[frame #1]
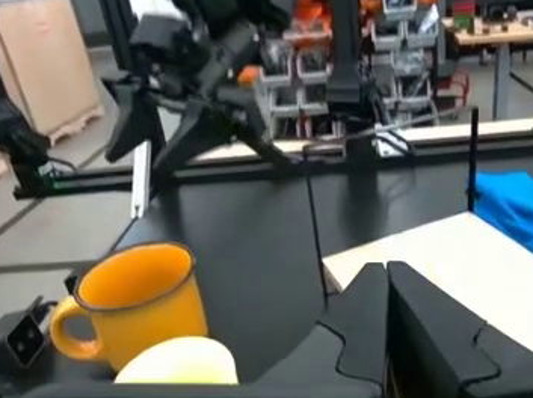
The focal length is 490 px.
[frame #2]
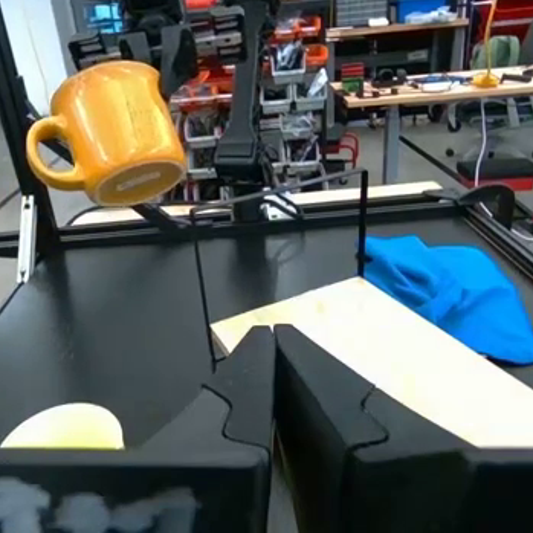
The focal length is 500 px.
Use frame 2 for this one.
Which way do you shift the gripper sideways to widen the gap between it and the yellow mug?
right
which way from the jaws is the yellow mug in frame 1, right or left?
left
